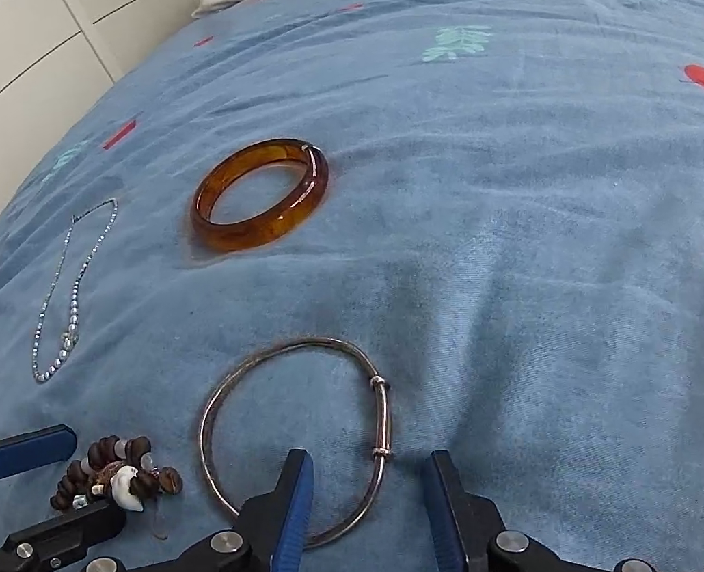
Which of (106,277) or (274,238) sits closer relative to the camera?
(274,238)

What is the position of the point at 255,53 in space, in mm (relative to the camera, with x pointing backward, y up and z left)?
(-417, 266, 108)

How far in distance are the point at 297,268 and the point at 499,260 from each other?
7.7cm

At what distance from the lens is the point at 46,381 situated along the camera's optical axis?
0.625 feet

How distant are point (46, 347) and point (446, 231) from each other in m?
0.236

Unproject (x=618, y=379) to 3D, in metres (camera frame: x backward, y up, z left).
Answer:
(-0.101, -0.024, -0.077)

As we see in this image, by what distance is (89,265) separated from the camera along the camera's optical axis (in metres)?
0.239

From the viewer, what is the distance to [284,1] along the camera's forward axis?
0.681 meters

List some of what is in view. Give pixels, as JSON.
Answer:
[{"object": "thin silver bangle", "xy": [290, 434]}]

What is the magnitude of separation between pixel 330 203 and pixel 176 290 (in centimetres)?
8.1

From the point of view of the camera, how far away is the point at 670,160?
0.152 meters

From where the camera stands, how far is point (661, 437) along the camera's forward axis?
0.087 metres

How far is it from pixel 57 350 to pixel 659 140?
345mm

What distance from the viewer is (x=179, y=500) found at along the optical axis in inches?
4.80

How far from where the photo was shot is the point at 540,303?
0.402 feet

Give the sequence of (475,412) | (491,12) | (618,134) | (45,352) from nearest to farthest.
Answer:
(475,412) → (618,134) → (45,352) → (491,12)

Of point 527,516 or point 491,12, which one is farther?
point 491,12

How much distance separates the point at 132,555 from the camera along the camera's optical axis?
114mm
